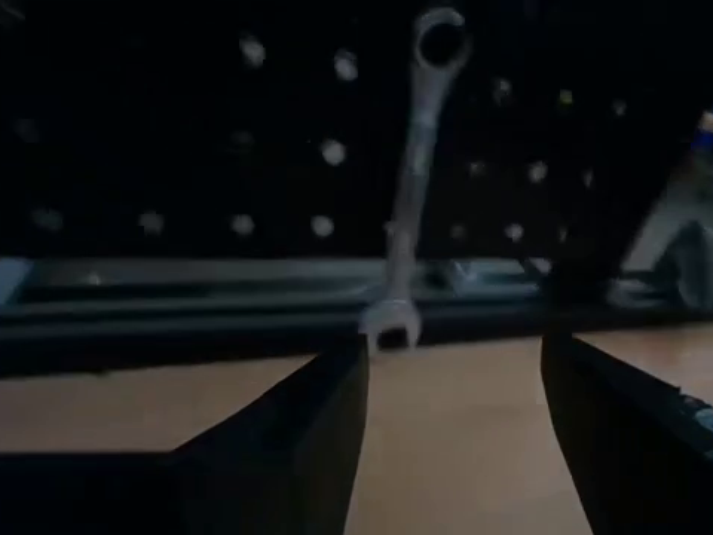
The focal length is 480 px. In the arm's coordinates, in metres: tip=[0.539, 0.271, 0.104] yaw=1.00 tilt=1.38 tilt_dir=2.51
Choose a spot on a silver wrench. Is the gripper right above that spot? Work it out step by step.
Silver wrench: at (409, 179)
Going straight down, the gripper lands: below the image
Gap right in the image ≈ -0.011 m
Gap up in the image ≈ 0.111 m
Image right, in the arm's axes = (cos(yaw), sin(yaw)) = (cos(1.00), sin(1.00)) = (0.540, 0.841)
Image up, in the arm's axes = (-sin(yaw), cos(yaw)) = (-0.841, 0.540)
Move = gap right * image right + gap up * image up = -0.011 * (0.540, 0.841) + 0.111 * (-0.841, 0.540) = (-0.099, 0.051) m
New position = tip + move = (0.539, 0.271) + (-0.099, 0.051) = (0.440, 0.322) m
Distance to move = sqrt((-0.099)^2 + 0.051^2) = 0.111 m
Lined up (within 0.02 m)? 0.111 >= 0.02, so no
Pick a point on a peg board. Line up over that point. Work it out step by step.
Peg board: at (155, 135)
Going straight down, the gripper lands: below the image
Gap right in the image ≈ -0.103 m
Gap up in the image ≈ 0.083 m
Image right, in the arm's axes = (cos(yaw), sin(yaw)) = (cos(1.00), sin(1.00)) = (0.540, 0.841)
Image up, in the arm's axes = (-sin(yaw), cos(yaw)) = (-0.841, 0.540)
Move = gap right * image right + gap up * image up = -0.103 * (0.540, 0.841) + 0.083 * (-0.841, 0.540) = (-0.125, -0.042) m
New position = tip + move = (0.539, 0.271) + (-0.125, -0.042) = (0.414, 0.229) m
Distance to move = sqrt((-0.125)^2 + (-0.042)^2) = 0.132 m
Already lined up (within 0.02 m)? 0.132 >= 0.02, so no
